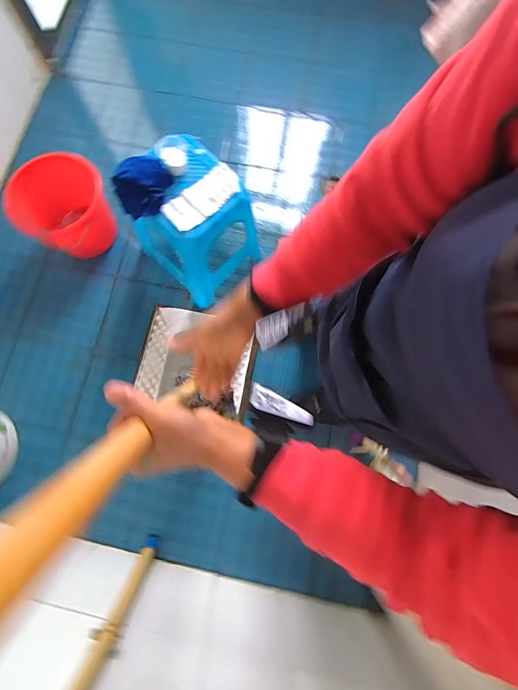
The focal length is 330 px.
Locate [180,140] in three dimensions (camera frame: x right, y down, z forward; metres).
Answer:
(-0.208, -0.542, 0.784)

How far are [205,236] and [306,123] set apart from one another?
0.916 m

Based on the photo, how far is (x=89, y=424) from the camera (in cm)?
115.4

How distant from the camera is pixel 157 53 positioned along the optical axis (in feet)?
4.468

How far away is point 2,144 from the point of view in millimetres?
1327

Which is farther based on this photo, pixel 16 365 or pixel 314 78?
pixel 314 78

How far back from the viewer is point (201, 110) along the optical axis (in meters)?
1.317

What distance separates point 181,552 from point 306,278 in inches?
43.42

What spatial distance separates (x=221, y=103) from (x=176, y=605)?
179.2 cm

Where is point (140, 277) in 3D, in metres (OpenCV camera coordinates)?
(-0.468, -0.276, 1.223)

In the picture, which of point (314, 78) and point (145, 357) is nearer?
point (145, 357)

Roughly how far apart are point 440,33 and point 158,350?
130.4 cm

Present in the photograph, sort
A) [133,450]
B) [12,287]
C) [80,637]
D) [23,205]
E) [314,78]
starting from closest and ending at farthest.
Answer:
[133,450] < [80,637] < [23,205] < [12,287] < [314,78]

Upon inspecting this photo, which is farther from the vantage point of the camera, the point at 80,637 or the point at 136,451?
the point at 80,637

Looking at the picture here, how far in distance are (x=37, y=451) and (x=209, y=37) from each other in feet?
6.219

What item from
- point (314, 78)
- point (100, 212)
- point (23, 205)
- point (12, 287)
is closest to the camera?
point (23, 205)

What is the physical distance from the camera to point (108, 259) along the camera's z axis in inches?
47.68

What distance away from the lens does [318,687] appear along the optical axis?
2.618ft

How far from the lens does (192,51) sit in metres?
1.355

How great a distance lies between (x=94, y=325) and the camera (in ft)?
3.940

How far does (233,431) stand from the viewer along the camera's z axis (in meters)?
0.318

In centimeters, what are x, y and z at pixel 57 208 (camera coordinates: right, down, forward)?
(-69.9, -47.9, 102.9)

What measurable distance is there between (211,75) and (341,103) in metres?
0.591
